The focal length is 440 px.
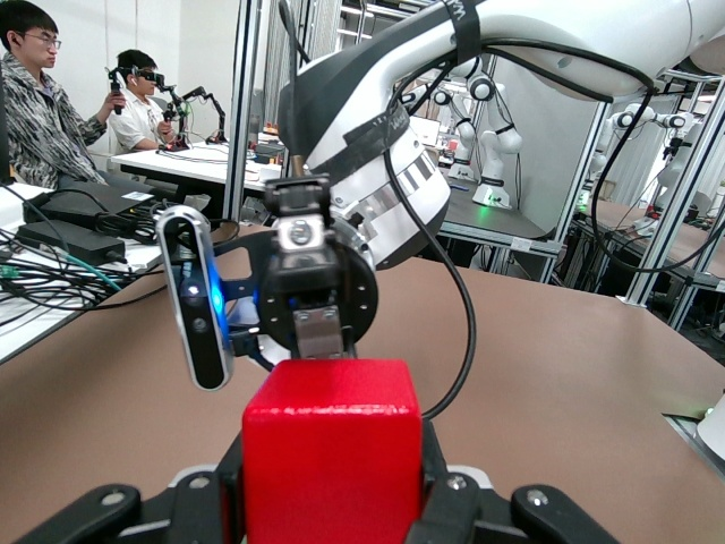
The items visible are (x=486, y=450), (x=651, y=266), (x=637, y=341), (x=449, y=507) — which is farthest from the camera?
(x=651, y=266)

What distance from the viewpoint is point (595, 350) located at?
90.9 centimetres

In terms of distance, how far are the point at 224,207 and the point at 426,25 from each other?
978mm

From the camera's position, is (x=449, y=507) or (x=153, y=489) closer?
(x=449, y=507)

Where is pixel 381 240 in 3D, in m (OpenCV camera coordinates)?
(0.012, -0.028, 0.338)

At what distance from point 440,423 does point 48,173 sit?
2.341 metres

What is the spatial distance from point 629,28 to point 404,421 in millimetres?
326

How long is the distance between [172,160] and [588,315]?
6.408ft

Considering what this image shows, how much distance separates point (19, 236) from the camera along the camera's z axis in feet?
2.707

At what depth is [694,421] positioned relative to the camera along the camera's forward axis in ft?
2.349

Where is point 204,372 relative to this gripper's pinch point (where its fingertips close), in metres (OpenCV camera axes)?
(-0.062, -0.020, 0.032)

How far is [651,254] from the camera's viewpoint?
1263mm

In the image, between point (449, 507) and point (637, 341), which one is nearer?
point (449, 507)

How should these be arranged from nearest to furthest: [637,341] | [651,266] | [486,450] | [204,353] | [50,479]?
1. [204,353]
2. [50,479]
3. [486,450]
4. [637,341]
5. [651,266]

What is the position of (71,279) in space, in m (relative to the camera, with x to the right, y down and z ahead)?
(-0.482, 0.004, 0.712)

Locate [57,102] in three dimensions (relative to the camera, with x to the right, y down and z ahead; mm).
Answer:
(-1559, -881, 2195)

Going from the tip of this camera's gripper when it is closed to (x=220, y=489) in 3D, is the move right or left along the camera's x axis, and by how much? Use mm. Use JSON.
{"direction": "left", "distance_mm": 28}

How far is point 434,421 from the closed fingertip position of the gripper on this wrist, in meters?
0.453

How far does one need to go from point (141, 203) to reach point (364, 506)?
1120mm

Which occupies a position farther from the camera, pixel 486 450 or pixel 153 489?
pixel 486 450

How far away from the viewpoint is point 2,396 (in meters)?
0.478

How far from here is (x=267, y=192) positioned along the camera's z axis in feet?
0.545

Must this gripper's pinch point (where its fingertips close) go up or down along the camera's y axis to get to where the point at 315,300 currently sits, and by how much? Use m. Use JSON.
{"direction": "up", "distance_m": 0.053}

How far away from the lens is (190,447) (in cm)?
46.4

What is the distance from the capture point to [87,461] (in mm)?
421

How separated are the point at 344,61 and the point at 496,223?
192.2 cm

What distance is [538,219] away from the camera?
221.6cm
